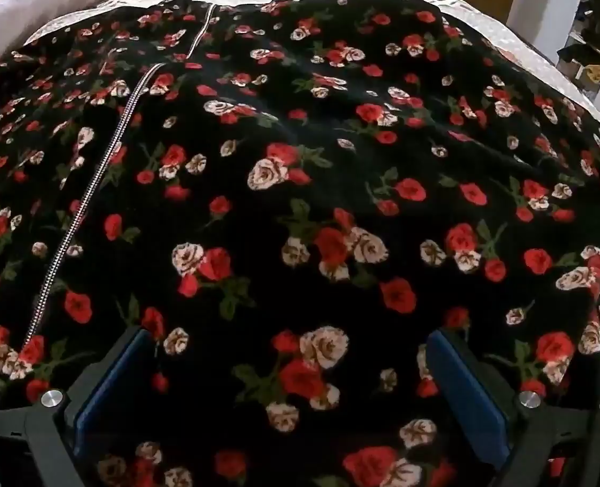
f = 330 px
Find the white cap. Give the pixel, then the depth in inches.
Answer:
I can't see the white cap here.
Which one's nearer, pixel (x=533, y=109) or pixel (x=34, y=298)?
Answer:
Pretty sure it's pixel (x=34, y=298).
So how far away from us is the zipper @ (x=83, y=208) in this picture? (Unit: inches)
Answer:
Its depth is about 5.4 inches.
